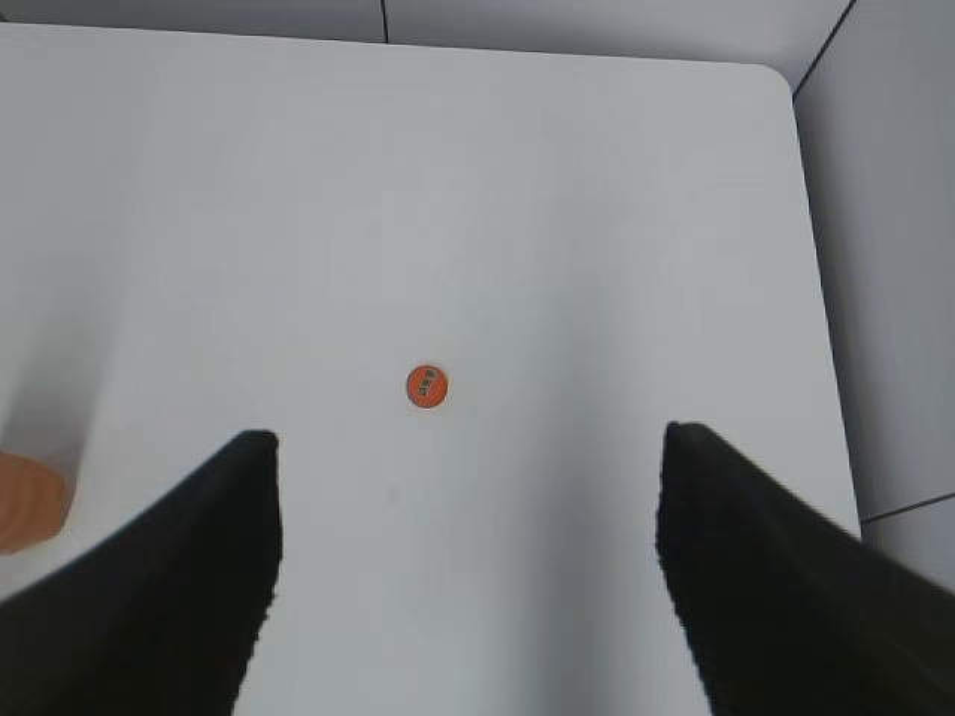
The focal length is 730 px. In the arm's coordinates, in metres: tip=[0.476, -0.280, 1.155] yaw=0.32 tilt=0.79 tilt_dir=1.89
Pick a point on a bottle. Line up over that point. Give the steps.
Bottle: pixel (29, 504)
Spot straight below the gripper: (464, 577)
Error right in the picture ≈ -0.266 m
Error up in the picture ≈ 0.046 m
Picture right, in the arm's axes = (cos(yaw), sin(yaw)) = (cos(0.32), sin(0.32)) = (0.949, 0.315)
Picture up, in the arm's axes = (-sin(yaw), cos(yaw)) = (-0.315, 0.949)
Move = error right · picture right + error up · picture up = -0.266 · (0.949, 0.315) + 0.046 · (-0.315, 0.949) = (-0.267, -0.040) m
Goal = tip + move = (0.476, -0.280) + (-0.267, -0.040) = (0.209, -0.320) m
Distance to move = √((-0.267)² + (-0.040)²) = 0.270 m
Lined up to begin with (within 0.02 m)? 0.270 ≥ 0.02, so no
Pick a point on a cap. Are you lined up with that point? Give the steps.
Cap: pixel (426, 388)
Spot straight below the gripper: (464, 577)
Error right in the picture ≈ -0.026 m
Error up in the picture ≈ 0.129 m
Picture right, in the arm's axes = (cos(yaw), sin(yaw)) = (cos(0.32), sin(0.32)) = (0.949, 0.315)
Picture up, in the arm's axes = (-sin(yaw), cos(yaw)) = (-0.315, 0.949)
Move = error right · picture right + error up · picture up = -0.026 · (0.949, 0.315) + 0.129 · (-0.315, 0.949) = (-0.065, 0.114) m
Goal = tip + move = (0.476, -0.280) + (-0.065, 0.114) = (0.411, -0.166) m
Distance to move = √((-0.065)² + 0.114²) = 0.131 m
Lined up (within 0.02 m)? 0.131 ≥ 0.02, so no
